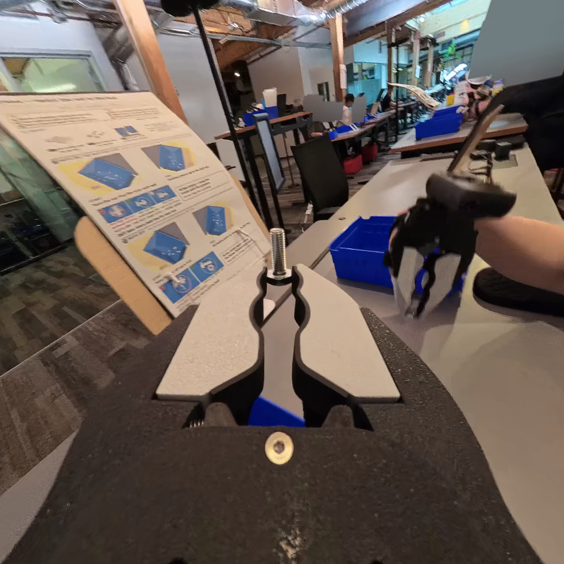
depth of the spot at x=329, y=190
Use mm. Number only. 1618
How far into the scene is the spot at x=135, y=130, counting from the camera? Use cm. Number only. 43.7
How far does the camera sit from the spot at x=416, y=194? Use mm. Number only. 1138
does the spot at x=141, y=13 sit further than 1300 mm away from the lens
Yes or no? Yes.
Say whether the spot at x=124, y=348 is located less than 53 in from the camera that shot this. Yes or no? No.
